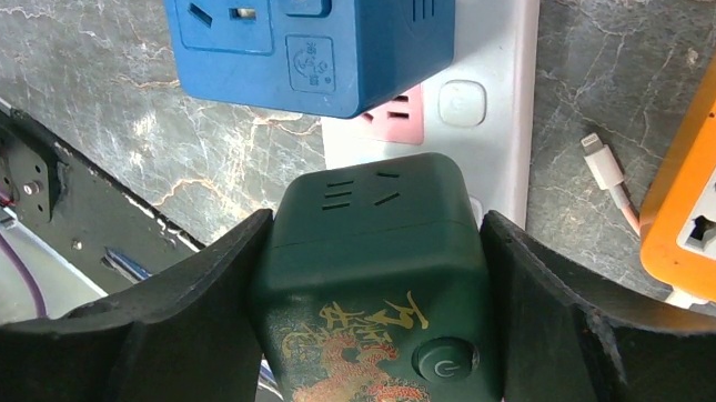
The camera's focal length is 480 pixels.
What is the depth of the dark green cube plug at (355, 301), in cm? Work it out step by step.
Physical size ≈ 5.3 cm
Opposite edges: (252, 316), (489, 283)
Size in the image = √((489 - 252)² + (316 - 283)²) = 239 px
Distance = focal length × physical size / size in the image = 480 × 5.3 / 239 = 10.6 cm
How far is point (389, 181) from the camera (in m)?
0.133
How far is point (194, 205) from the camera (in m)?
0.298
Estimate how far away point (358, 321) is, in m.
0.106
